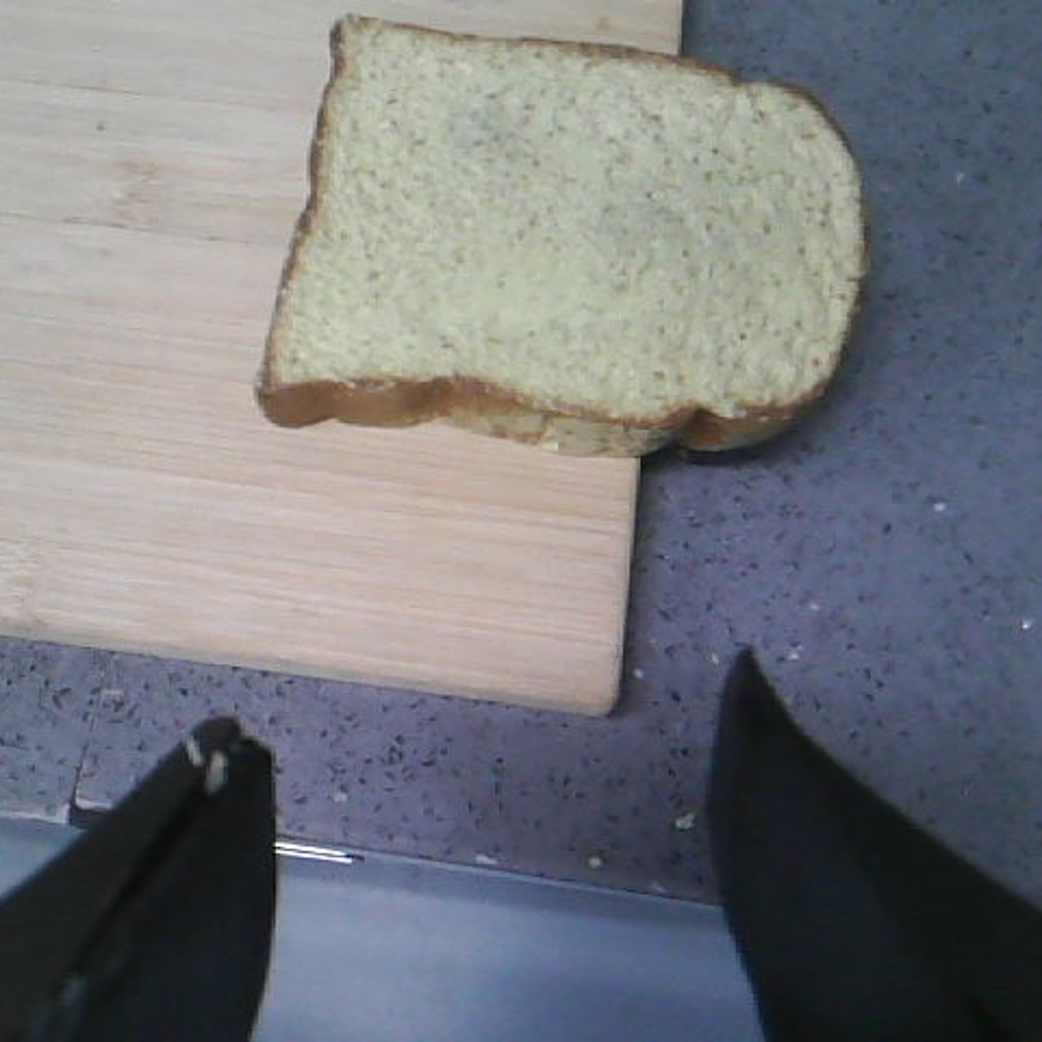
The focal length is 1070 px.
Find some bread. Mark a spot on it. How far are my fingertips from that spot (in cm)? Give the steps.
Where the fingertips would meet: at (491, 789), depth ≈ 11.7 cm
Bread: at (569, 248), depth ≈ 26.6 cm
Forward = object depth - fingertip depth = 26.6 - 11.7 = 14.9 cm
Right of the fingertips ≈ 2.3 cm
Down from the fingertips ≈ -9.4 cm
Total distance = √(forward² + right² + down²) = √(14.9² + 2.3² + (-9.4)²) = 17.8 cm
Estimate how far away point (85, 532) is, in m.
0.258
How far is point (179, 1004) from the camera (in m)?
0.084
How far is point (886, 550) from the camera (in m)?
0.271
